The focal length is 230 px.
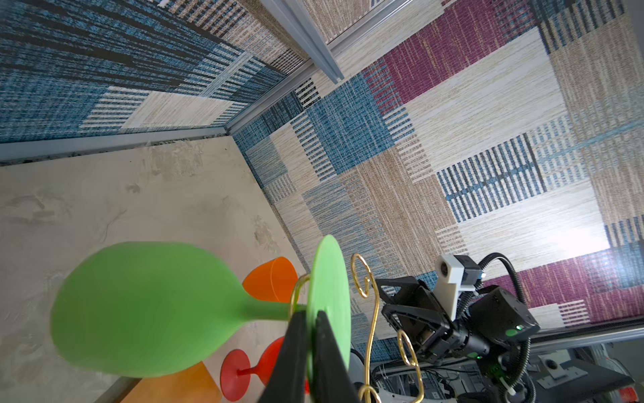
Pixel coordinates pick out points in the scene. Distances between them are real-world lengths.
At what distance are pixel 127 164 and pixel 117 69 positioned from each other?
0.534 feet

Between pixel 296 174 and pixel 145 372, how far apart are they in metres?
0.665

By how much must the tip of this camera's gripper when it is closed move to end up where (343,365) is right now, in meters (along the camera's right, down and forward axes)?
(0.011, -0.004, -0.027)

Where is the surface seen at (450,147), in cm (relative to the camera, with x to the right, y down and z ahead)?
(38.7, -12.1, 61.4)

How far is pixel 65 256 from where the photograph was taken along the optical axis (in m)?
0.295

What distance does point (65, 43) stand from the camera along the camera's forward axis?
0.241 metres

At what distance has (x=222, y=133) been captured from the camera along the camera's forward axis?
2.367 feet

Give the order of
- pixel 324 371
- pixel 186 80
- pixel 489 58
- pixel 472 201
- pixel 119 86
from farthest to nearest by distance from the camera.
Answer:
pixel 472 201, pixel 489 58, pixel 186 80, pixel 119 86, pixel 324 371

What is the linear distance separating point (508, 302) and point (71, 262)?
616 mm

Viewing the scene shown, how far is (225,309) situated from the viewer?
12.9 centimetres

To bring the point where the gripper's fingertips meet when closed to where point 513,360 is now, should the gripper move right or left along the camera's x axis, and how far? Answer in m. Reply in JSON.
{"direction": "right", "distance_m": 0.317}

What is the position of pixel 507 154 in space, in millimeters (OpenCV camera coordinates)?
(515, -96, 584)

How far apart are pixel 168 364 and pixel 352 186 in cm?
64.9

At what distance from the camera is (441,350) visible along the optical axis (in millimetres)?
326

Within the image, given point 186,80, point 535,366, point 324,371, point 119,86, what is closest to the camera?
point 324,371

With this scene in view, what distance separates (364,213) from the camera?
2.419ft

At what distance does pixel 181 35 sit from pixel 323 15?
0.287 metres

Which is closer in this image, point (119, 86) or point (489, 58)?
point (119, 86)

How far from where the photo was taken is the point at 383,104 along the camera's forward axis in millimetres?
633

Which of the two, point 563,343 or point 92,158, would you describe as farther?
point 563,343

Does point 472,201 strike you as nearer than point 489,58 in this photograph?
No

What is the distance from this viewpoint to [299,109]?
70.2 cm

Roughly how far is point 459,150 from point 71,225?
2.656ft

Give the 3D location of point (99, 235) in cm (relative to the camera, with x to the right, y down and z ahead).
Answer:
(-31.0, 5.7, 33.3)

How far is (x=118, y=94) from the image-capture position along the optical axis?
35.3cm

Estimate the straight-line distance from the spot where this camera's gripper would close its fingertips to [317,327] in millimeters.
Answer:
13

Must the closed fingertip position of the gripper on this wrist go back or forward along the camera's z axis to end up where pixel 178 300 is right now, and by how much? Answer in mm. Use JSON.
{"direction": "forward", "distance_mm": 29}
